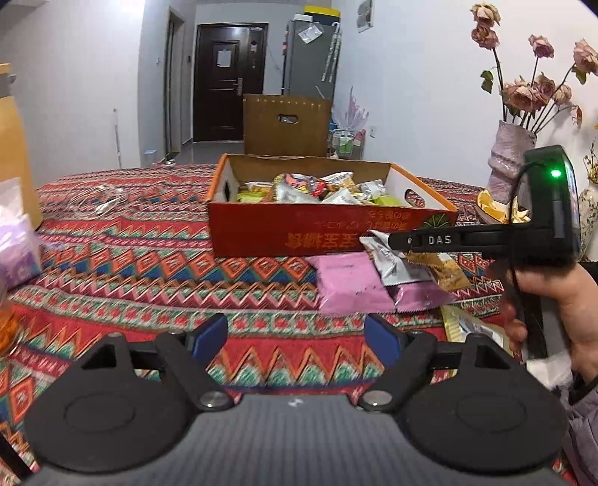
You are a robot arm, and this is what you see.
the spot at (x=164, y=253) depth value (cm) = 31.2
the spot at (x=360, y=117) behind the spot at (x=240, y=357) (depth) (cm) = 180.8
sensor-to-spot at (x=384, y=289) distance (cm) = 26.7
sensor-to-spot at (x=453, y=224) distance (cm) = 34.3
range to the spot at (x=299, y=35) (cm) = 228.1
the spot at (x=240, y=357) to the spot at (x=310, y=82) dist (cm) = 302.6
